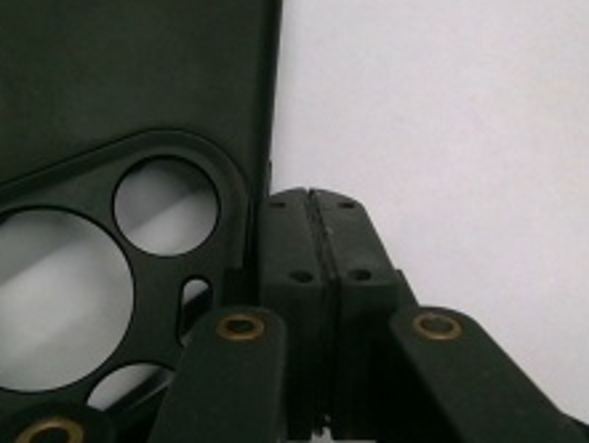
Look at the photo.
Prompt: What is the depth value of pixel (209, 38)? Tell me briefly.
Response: Close to 114 millimeters.

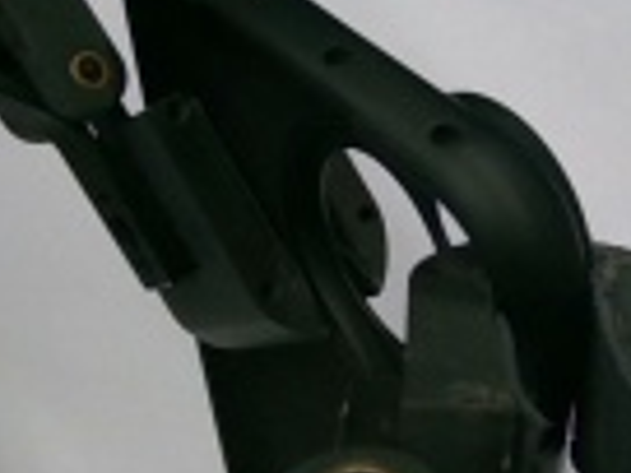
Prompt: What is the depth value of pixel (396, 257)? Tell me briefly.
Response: Close to 337 millimeters.

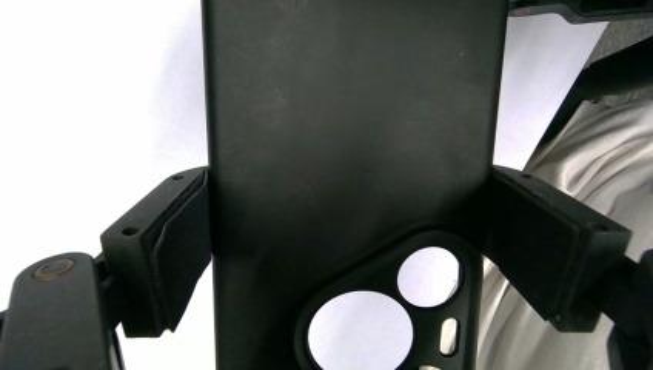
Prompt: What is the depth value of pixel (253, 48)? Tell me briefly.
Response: Close to 79 millimeters.

